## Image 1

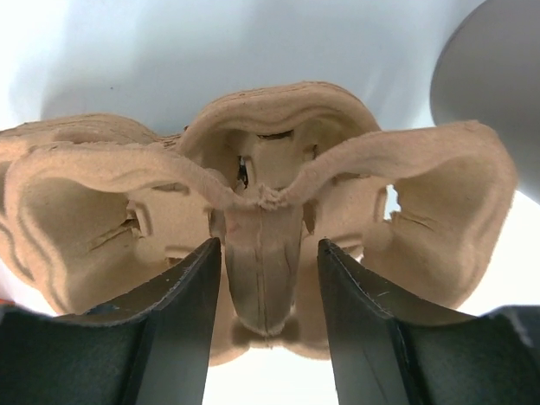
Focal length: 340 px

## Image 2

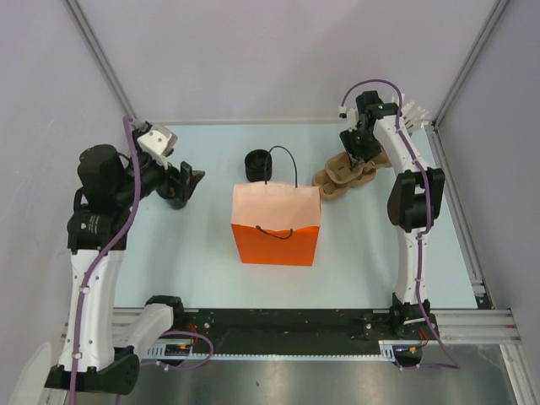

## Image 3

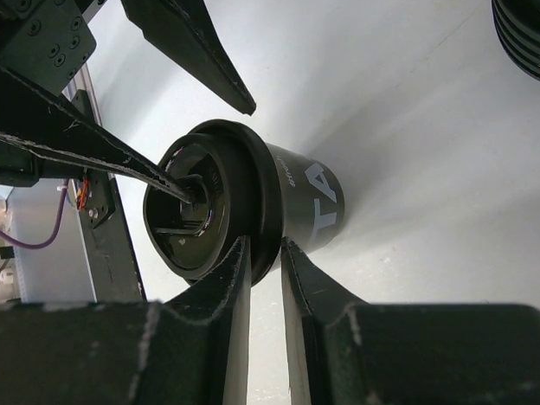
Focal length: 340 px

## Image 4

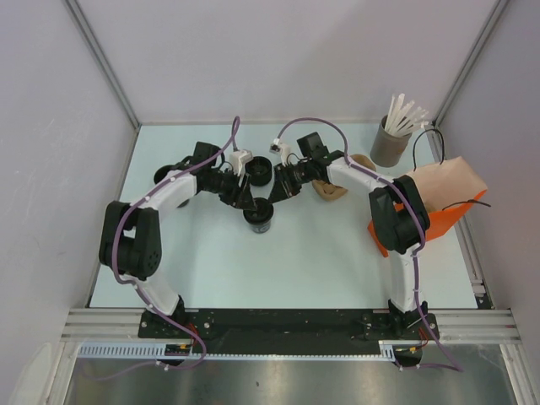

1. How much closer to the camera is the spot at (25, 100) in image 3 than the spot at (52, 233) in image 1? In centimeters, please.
3.8
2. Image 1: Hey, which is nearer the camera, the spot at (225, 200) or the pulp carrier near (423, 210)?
spot at (225, 200)
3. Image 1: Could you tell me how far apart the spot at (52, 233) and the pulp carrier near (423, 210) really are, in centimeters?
16.6
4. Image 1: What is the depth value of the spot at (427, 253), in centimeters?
16.1
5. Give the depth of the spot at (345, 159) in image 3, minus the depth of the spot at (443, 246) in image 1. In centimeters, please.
6.6
